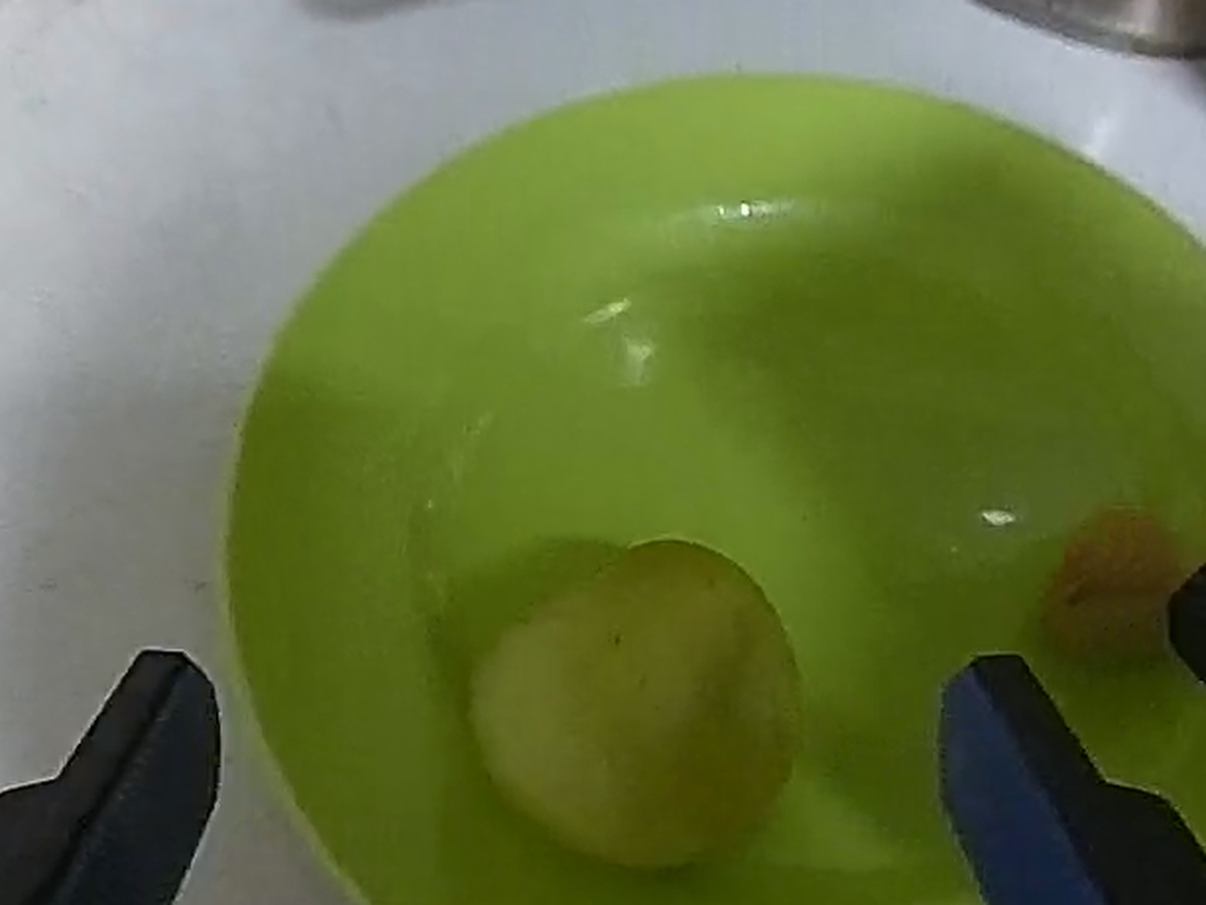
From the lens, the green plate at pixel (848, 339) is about 0.257 metres away.
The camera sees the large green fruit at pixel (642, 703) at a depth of 0.163 metres.
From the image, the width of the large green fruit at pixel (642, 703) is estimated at 0.047 metres.
